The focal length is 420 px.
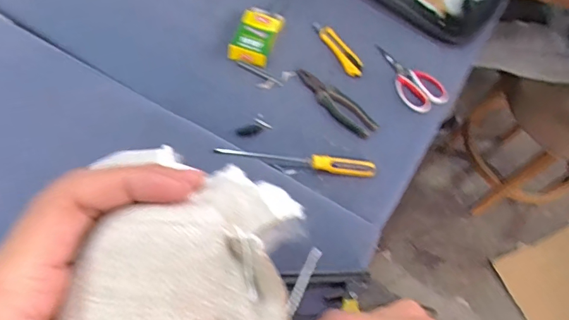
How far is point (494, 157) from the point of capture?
1881 mm

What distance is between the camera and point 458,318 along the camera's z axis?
1428mm

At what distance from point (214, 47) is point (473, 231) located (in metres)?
1.221

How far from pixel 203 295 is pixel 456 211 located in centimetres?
166.3

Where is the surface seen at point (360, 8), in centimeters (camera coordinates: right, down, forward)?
(18.9, -37.5, 104.2)

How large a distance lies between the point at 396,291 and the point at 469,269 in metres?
0.303

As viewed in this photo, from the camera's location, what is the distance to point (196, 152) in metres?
0.741

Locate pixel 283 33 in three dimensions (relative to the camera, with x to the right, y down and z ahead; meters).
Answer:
(-0.002, -0.295, 0.979)

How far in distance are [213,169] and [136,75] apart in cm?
26.1

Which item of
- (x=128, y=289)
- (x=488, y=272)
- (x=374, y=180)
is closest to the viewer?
(x=128, y=289)

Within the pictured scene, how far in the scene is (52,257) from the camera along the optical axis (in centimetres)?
14.2

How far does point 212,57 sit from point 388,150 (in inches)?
16.05

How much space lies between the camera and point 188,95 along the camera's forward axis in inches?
31.65

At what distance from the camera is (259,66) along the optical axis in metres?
0.880

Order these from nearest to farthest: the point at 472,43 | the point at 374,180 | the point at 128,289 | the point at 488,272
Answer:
the point at 128,289
the point at 374,180
the point at 472,43
the point at 488,272

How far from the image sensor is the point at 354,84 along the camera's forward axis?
894 millimetres

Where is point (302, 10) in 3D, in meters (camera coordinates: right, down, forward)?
(0.043, -0.361, 1.015)

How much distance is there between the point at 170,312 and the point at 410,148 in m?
0.757

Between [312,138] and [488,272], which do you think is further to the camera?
[488,272]

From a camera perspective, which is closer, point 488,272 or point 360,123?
point 360,123

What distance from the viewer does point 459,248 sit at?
60.95 inches

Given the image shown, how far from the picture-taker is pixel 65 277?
0.150m

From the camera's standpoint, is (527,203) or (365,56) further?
(527,203)
